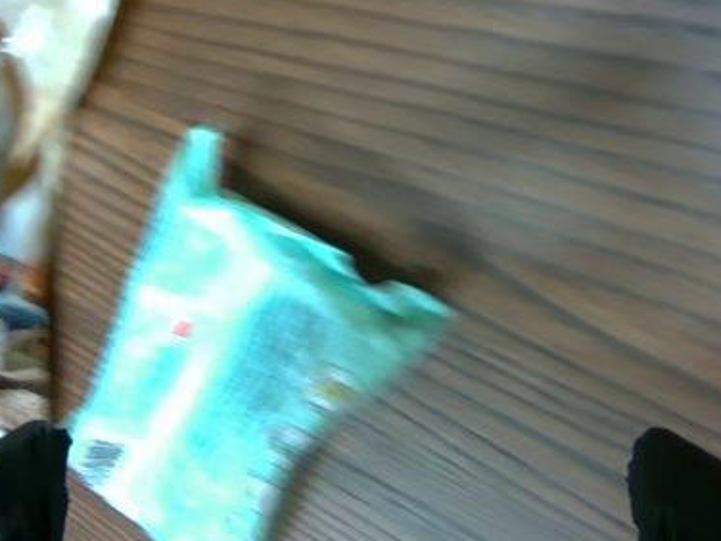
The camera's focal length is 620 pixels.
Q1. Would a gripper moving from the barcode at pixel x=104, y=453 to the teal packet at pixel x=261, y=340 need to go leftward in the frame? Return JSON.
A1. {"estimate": "no"}

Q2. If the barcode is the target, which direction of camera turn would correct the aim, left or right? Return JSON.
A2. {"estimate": "left"}

